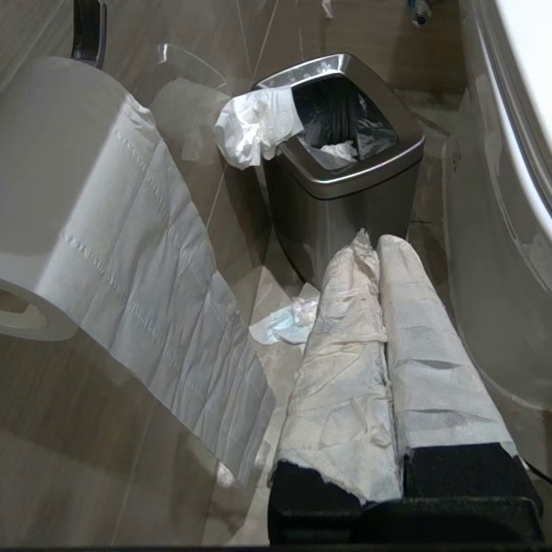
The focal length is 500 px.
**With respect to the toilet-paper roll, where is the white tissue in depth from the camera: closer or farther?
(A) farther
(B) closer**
(A) farther

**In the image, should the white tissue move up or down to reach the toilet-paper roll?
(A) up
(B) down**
(B) down

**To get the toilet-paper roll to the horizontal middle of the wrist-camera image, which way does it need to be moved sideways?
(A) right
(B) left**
(A) right

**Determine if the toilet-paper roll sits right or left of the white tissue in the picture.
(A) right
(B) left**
(B) left

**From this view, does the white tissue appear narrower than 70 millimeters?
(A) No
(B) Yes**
(A) No

